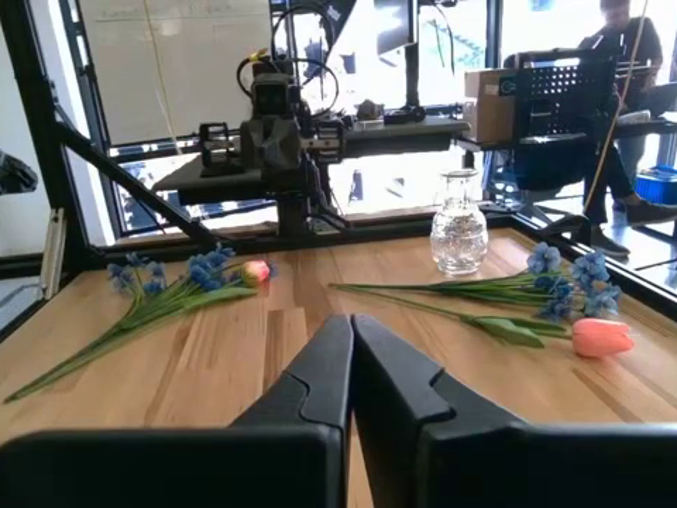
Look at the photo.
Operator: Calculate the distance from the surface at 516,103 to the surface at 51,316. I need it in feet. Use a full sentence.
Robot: Measured point to point, the surface at 516,103 and the surface at 51,316 are 7.7 ft apart.
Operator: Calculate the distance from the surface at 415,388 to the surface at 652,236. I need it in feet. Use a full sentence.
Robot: Measured point to point, the surface at 415,388 and the surface at 652,236 are 12.2 ft apart.
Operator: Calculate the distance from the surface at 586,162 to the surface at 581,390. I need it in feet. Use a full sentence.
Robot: Measured point to point, the surface at 586,162 and the surface at 581,390 are 8.5 ft apart.
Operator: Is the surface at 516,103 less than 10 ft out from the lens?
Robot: Yes
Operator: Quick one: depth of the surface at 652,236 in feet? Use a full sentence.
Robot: The depth of the surface at 652,236 is 10.3 ft.
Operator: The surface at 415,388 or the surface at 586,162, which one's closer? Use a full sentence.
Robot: Of the surface at 586,162 and the surface at 415,388, the shallower in depth is the surface at 415,388.
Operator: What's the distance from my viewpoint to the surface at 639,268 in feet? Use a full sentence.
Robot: The distance from the camera to the surface at 639,268 is 9.0 ft.
